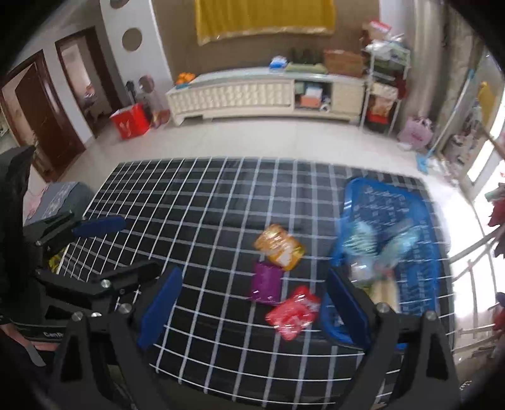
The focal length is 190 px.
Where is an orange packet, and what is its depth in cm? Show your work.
Position in the image: (279, 248)
Edge pixels: (262, 232), (297, 263)
Span in the image = sqrt((297 - 262)**2 + (263 - 232)**2) = 47 px
Actual span ~ 9.6 cm
Distance from the camera = focal length * actual span / span in the image = 190 * 9.6 / 47 = 38.8 cm
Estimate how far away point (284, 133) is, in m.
1.388
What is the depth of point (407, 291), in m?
0.274
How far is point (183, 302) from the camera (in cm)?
33.0
